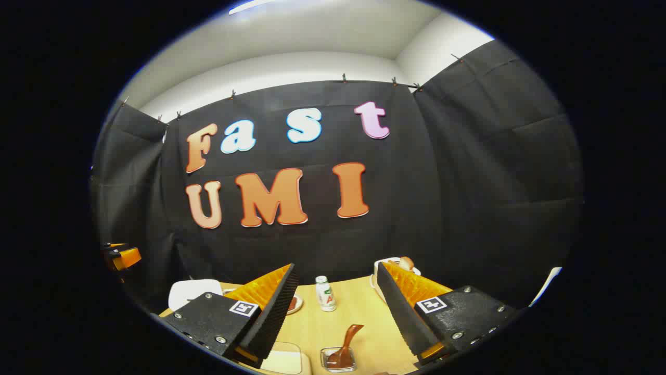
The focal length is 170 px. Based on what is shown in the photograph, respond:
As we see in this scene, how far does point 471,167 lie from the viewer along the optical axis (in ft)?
2.26

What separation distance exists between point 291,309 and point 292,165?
77.9cm

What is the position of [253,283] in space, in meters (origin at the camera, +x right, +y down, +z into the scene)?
(-0.062, 0.079, 0.097)

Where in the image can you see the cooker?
(193, 292)

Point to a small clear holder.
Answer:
[338,360]

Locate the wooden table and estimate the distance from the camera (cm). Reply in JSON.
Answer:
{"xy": [364, 307], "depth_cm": 49.2}

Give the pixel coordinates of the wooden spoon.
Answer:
(347, 339)

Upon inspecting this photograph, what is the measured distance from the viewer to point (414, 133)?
95.3 cm

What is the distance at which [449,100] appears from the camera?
0.71 metres

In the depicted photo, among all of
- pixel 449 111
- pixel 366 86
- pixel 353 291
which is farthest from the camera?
pixel 366 86

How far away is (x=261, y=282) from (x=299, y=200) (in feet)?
2.48

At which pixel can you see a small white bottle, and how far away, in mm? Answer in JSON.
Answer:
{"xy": [324, 293], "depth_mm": 489}

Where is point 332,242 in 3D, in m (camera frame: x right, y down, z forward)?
(-0.016, 0.316, 0.863)

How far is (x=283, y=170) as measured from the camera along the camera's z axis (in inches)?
32.96

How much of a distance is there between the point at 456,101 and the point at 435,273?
1.30 metres

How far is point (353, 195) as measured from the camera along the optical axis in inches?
34.76

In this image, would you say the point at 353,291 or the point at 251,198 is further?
the point at 251,198

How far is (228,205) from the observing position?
2.609 feet

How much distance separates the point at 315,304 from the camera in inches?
21.84

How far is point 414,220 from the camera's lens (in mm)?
915

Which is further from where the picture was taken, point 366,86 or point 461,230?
point 366,86

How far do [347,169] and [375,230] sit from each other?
41.1 centimetres
